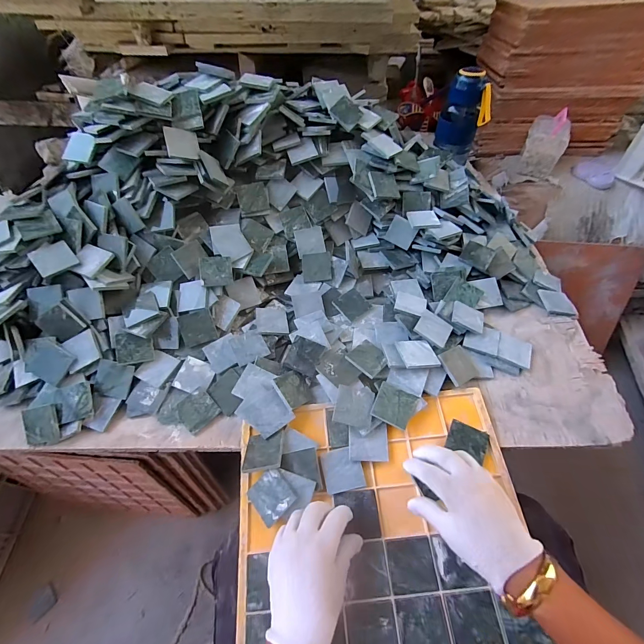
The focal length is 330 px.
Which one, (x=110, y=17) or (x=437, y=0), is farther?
(x=437, y=0)

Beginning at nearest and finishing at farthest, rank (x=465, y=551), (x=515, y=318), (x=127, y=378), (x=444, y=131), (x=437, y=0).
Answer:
(x=465, y=551), (x=127, y=378), (x=515, y=318), (x=444, y=131), (x=437, y=0)

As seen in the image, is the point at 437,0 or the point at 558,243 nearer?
the point at 558,243

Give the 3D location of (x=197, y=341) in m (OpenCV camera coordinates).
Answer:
(-0.195, 0.031, 0.513)

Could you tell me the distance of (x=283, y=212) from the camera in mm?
592

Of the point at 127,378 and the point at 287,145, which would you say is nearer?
the point at 127,378

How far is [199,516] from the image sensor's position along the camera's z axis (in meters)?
0.843

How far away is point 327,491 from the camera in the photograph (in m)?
0.399

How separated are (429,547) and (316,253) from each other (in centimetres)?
45.4

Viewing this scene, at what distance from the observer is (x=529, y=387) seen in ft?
1.540

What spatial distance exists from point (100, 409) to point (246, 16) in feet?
2.853

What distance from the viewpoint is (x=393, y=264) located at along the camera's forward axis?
1.937 feet

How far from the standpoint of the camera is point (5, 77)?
3.500 feet

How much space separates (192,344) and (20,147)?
5.218 ft

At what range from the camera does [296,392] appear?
0.460 m

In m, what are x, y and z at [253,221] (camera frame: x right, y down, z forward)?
(-0.122, -0.177, 0.577)

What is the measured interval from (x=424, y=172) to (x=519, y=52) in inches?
19.26

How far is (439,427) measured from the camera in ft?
1.421

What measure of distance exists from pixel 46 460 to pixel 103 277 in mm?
427

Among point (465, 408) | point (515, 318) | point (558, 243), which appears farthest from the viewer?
point (558, 243)

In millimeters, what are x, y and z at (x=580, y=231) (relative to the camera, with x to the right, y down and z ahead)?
(676, -236, 857)

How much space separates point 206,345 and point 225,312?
60mm

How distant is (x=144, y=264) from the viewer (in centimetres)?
54.5
